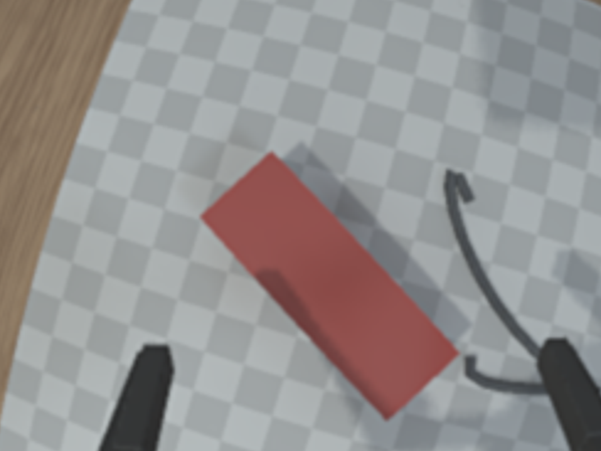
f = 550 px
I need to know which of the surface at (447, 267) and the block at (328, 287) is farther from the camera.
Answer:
surface at (447, 267)
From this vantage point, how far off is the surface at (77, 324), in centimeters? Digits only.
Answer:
21.4
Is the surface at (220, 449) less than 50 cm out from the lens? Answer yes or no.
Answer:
Yes
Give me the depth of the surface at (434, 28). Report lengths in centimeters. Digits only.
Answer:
22.2
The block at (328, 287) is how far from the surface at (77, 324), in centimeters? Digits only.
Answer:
11.0
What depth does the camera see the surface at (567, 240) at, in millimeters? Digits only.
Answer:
209
